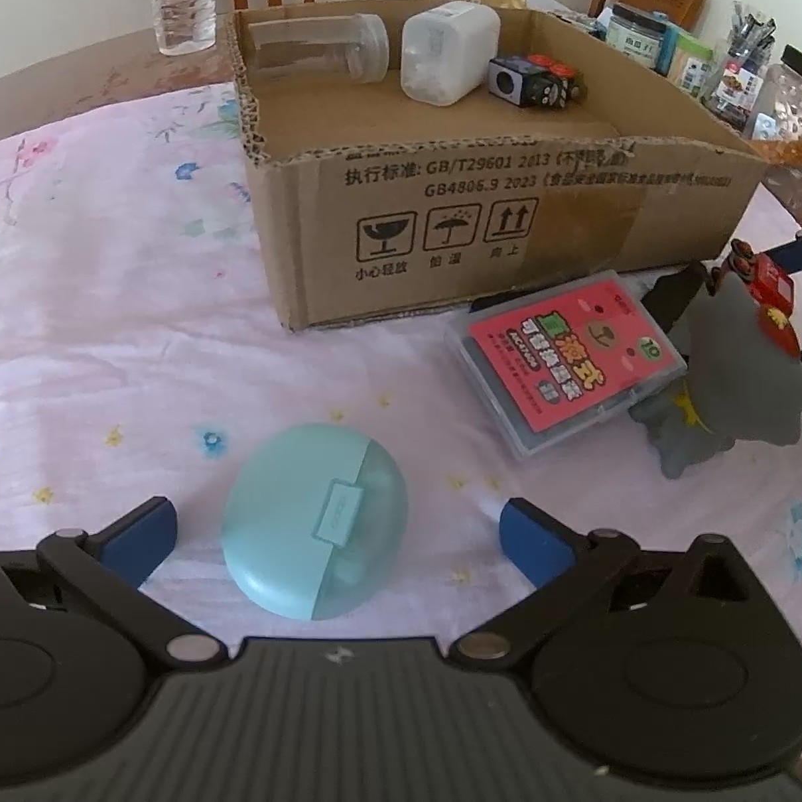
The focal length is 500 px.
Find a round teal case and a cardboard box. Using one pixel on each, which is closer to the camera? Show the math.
Round teal case: at (308, 524), depth ≈ 12.5 cm
Cardboard box: at (477, 231), depth ≈ 16.3 cm
Comparison: 12.5 < 16.3
Answer: round teal case
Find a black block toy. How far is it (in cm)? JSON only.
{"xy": [533, 80], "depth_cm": 26.6}
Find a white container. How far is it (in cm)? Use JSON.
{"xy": [444, 55], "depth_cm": 24.6}
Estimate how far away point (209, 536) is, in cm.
14.5
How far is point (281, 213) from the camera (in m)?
0.138
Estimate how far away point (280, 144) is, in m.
0.241
